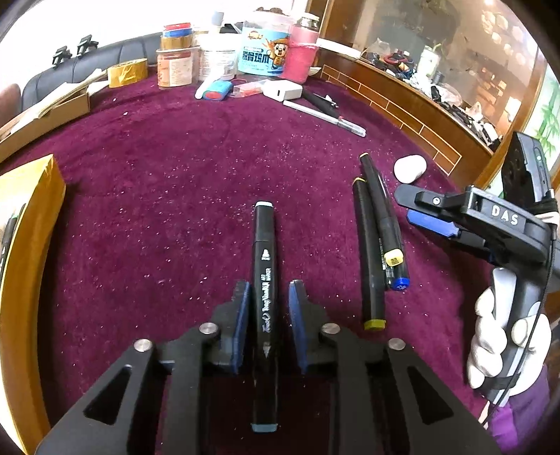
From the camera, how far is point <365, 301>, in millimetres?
133 millimetres
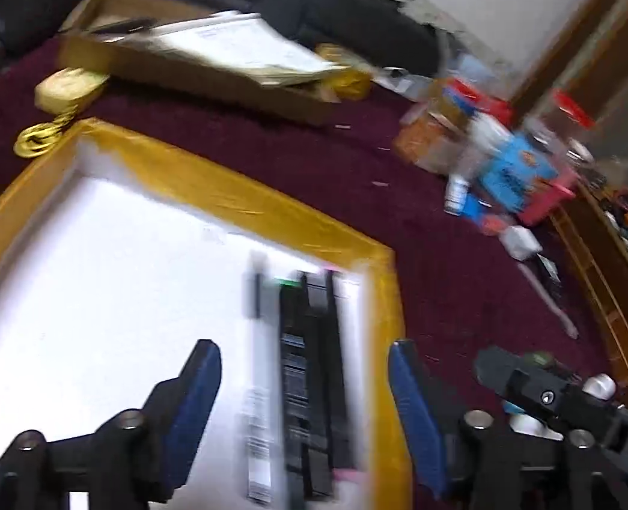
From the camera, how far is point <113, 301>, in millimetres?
178 millimetres
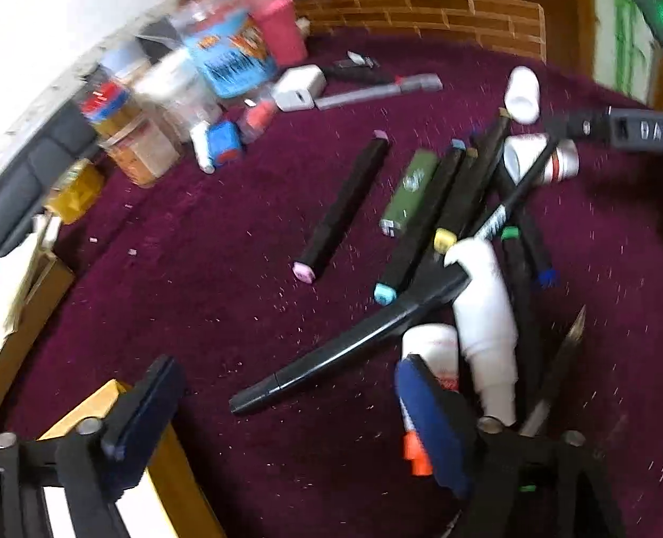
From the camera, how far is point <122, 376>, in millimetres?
208 millimetres
